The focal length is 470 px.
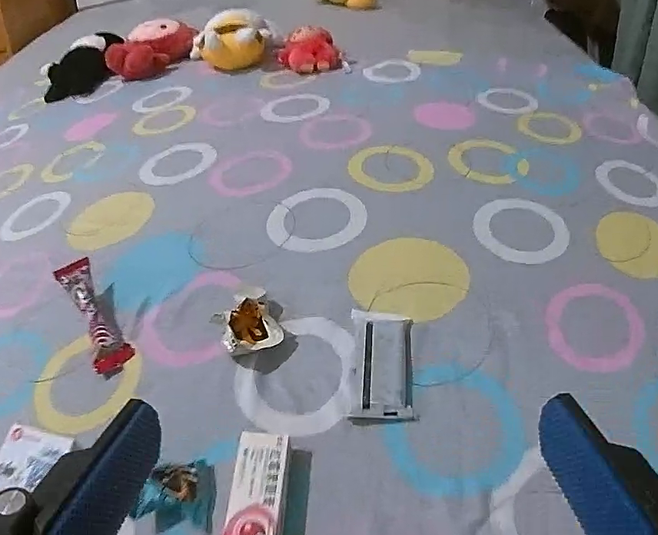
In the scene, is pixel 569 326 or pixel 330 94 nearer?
pixel 569 326

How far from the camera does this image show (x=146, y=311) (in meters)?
0.416

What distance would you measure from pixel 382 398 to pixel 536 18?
1.252 meters

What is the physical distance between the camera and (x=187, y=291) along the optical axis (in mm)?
432

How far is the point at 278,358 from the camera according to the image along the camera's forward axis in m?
0.373

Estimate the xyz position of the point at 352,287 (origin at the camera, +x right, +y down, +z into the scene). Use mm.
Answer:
(21, 18, 423)

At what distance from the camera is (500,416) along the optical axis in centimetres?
31.8

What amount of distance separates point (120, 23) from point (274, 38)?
0.785 metres

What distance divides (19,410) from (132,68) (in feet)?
2.500

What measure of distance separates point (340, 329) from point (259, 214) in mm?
184

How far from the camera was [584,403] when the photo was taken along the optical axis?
0.316 meters

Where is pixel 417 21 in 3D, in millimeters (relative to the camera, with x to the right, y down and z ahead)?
(222, -637, 1090)

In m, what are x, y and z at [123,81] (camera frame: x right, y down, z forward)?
(-0.448, -0.401, 0.900)

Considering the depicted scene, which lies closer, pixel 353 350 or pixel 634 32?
pixel 353 350

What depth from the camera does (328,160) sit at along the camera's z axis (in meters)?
0.585

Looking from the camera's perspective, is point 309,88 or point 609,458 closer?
point 609,458

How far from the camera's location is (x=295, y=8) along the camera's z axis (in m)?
1.242

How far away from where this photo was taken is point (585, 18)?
1.182 meters

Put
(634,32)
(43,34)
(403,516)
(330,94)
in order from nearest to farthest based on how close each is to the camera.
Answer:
1. (403,516)
2. (330,94)
3. (634,32)
4. (43,34)

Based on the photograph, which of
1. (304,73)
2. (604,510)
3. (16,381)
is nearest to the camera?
(604,510)

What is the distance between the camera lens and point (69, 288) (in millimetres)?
396

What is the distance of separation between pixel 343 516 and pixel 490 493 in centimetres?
9.8

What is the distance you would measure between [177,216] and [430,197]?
0.936ft
